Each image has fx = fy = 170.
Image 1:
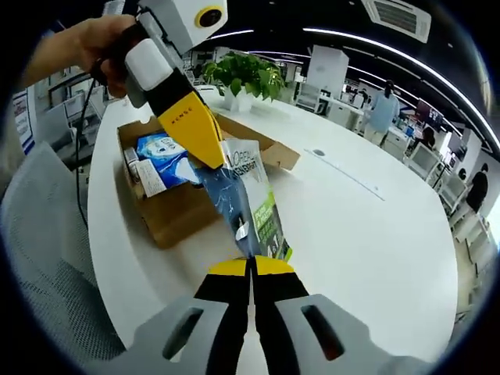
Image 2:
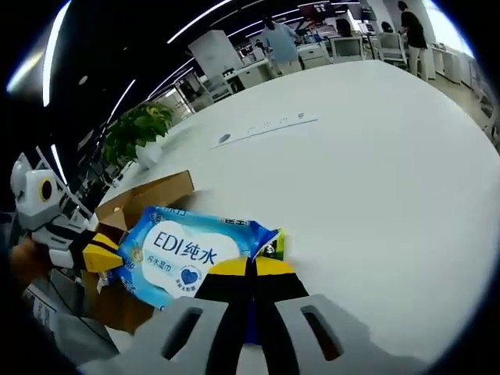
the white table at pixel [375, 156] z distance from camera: 7 inches
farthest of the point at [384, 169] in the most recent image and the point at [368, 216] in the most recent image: the point at [384, 169] in the most recent image
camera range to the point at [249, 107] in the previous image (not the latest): 29 inches
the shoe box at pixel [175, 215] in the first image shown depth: 7 inches
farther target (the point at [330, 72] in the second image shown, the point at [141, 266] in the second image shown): the point at [330, 72] in the second image shown
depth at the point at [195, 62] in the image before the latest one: 197 inches
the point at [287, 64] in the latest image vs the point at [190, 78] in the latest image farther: the point at [190, 78] in the latest image
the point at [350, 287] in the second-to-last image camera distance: 7 inches
